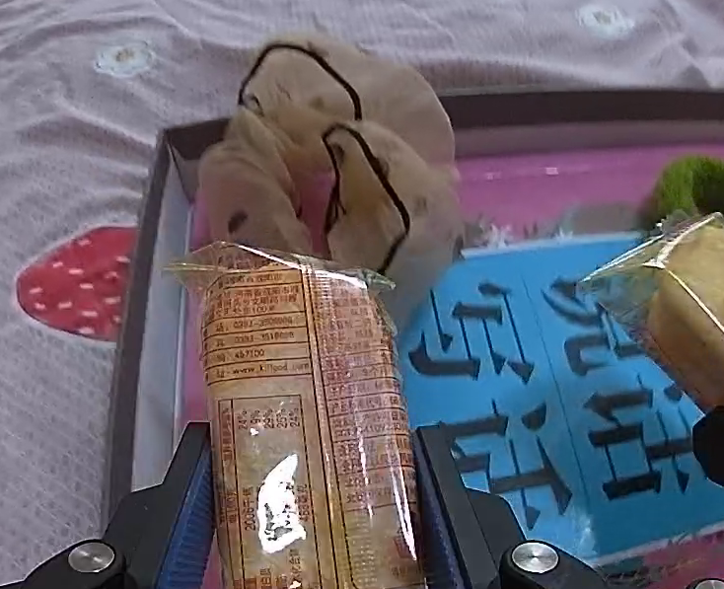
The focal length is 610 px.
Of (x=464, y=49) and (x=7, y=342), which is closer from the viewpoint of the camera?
(x=7, y=342)

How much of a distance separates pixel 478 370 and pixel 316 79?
0.10 m

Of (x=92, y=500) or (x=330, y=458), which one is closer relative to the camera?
(x=330, y=458)

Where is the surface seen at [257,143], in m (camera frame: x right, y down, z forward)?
(-0.032, -0.046, 0.181)

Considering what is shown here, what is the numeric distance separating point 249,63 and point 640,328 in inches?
8.84

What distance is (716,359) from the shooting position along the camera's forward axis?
11.8 centimetres

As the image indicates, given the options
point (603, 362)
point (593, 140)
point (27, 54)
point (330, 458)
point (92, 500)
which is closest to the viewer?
point (330, 458)

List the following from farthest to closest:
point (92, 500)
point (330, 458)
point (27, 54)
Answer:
1. point (27, 54)
2. point (92, 500)
3. point (330, 458)

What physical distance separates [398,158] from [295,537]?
0.12 metres

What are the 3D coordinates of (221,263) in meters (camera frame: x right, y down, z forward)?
(-0.031, -0.007, 0.133)

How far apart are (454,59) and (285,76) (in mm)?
117

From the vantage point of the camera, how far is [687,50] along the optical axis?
0.950ft

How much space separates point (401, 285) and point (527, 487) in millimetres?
70

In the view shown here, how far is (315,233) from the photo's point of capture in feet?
0.59

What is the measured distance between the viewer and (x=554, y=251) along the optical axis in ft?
0.70

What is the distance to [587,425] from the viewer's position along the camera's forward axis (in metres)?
0.17

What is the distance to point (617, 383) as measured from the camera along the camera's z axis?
0.597 feet

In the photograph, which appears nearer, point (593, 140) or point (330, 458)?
point (330, 458)

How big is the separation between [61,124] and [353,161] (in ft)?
0.58

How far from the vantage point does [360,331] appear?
12.2cm

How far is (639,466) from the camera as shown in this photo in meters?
0.17

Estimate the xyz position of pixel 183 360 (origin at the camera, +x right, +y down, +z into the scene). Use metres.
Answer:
(-0.056, 0.021, 0.187)

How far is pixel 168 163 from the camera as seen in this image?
0.21m
